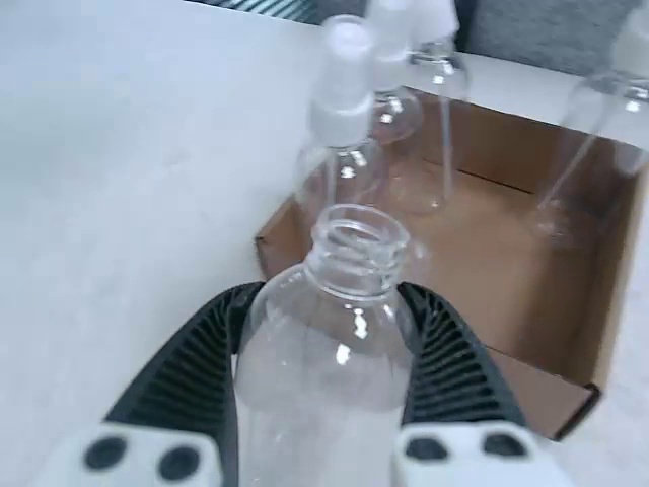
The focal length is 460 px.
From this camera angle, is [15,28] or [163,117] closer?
[163,117]

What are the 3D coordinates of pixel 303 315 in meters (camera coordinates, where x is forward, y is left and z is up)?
(0.122, 0.008, -0.019)

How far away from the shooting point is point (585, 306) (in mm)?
273

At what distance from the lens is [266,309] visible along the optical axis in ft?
0.41

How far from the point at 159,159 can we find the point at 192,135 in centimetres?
3.8

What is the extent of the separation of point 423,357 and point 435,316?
16 millimetres

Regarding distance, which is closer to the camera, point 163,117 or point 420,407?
point 420,407

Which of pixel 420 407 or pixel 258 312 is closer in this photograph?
pixel 420 407

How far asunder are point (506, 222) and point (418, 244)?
0.220ft

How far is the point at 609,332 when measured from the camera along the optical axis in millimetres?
201

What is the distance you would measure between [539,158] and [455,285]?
111mm

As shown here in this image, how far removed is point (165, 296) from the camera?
11.13 inches

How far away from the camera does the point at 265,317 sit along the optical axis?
0.12 m

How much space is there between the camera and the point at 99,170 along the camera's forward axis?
0.37 metres

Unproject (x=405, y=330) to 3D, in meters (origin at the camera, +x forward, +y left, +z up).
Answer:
(0.121, -0.019, -0.023)

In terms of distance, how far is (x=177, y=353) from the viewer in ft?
0.32

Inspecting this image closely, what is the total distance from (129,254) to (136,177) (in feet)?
0.27

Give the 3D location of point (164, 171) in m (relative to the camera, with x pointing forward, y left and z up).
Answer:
(0.361, 0.133, 0.057)

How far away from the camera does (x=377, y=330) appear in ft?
0.40

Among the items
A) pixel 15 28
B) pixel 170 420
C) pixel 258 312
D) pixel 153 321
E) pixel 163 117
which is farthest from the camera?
pixel 15 28

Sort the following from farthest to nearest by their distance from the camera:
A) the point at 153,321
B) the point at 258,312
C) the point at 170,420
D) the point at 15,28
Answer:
the point at 15,28, the point at 153,321, the point at 258,312, the point at 170,420

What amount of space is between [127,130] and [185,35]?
191 millimetres

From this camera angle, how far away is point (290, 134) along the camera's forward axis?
393 mm
